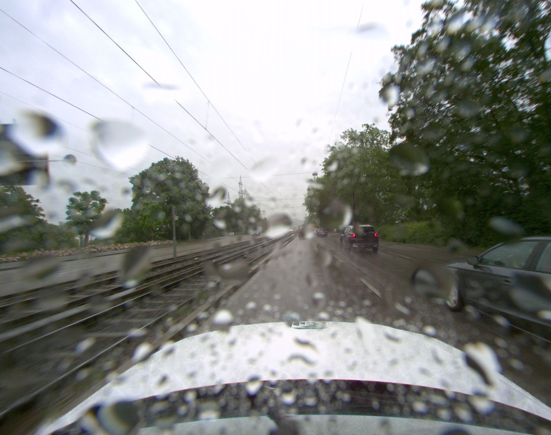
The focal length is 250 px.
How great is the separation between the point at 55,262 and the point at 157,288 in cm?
1696

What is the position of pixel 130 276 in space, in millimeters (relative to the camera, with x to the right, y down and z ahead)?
(-5976, 2473, 11222)

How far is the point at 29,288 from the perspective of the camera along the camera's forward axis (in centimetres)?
984

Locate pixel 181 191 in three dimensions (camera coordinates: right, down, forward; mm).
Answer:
(-16142, -4369, 46613)

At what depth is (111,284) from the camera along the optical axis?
390 inches

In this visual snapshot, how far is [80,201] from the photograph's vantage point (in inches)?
1164

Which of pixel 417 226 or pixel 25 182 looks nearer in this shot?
pixel 25 182

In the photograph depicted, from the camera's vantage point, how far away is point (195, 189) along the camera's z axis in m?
49.7

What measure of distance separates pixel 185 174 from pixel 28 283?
137ft

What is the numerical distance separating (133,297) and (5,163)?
15.5 m

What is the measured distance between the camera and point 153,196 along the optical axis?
46131 mm

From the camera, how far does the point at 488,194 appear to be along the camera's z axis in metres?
10.5

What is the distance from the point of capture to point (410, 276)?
7.08m

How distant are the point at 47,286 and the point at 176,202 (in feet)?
124

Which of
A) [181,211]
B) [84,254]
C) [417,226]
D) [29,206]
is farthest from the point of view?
[181,211]

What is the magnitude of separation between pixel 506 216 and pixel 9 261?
103 ft

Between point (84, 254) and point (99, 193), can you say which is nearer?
point (84, 254)

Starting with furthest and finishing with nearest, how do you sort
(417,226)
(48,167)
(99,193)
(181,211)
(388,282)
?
(181,211) → (99,193) → (417,226) → (48,167) → (388,282)

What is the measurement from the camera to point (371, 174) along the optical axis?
31.2 meters

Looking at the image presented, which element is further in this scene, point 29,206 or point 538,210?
point 29,206

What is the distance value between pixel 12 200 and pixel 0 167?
26466 millimetres

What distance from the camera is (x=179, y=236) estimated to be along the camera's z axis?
53.2m

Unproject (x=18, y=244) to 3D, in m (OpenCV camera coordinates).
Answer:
(-30.78, 3.36, 33.99)
